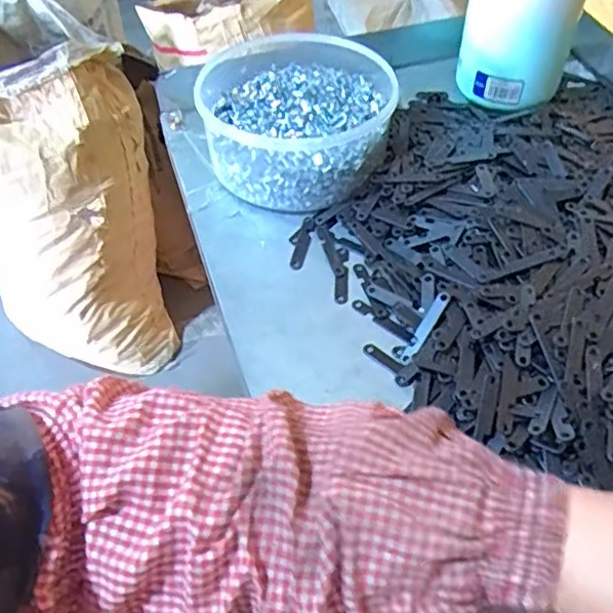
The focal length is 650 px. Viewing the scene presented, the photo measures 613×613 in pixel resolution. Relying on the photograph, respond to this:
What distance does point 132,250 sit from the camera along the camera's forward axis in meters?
1.299

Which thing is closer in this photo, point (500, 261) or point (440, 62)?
point (500, 261)

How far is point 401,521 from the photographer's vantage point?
0.243m

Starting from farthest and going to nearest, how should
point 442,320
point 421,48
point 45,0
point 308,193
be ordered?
point 45,0 → point 421,48 → point 308,193 → point 442,320

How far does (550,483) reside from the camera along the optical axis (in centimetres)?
26.5

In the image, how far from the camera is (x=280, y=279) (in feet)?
1.479

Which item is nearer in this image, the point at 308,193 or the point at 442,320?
the point at 442,320

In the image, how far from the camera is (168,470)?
0.277 meters

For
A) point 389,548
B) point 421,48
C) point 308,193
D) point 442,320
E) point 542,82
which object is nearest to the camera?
point 389,548

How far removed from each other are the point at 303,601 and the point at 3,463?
5.10 inches

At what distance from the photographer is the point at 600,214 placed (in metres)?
0.437

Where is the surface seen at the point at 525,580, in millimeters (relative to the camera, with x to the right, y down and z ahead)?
(82, 103, 245)

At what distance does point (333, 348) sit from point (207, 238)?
0.460ft

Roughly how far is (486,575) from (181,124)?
18.15 inches

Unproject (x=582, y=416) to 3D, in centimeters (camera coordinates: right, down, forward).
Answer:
(14.7, 5.9, 34.6)

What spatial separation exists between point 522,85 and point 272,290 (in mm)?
293

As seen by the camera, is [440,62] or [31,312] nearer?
[440,62]

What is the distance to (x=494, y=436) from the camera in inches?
13.78

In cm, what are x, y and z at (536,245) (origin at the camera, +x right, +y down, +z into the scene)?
(14.9, -4.0, 42.2)

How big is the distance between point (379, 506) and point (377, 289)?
0.698ft

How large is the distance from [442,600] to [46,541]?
15.9 centimetres

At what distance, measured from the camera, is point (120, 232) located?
4.139 ft

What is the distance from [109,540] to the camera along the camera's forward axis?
10.75 inches
